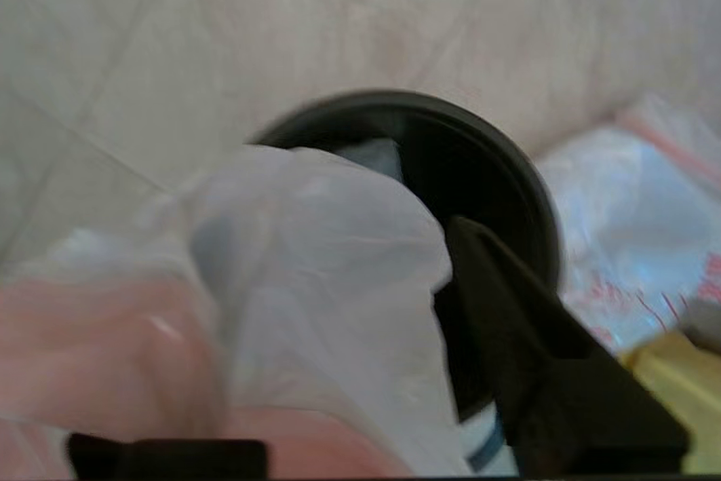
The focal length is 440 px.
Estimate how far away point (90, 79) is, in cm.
50.1
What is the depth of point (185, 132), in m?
0.52
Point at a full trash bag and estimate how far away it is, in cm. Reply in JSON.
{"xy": [639, 217], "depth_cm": 42.9}
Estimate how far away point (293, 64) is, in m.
0.50
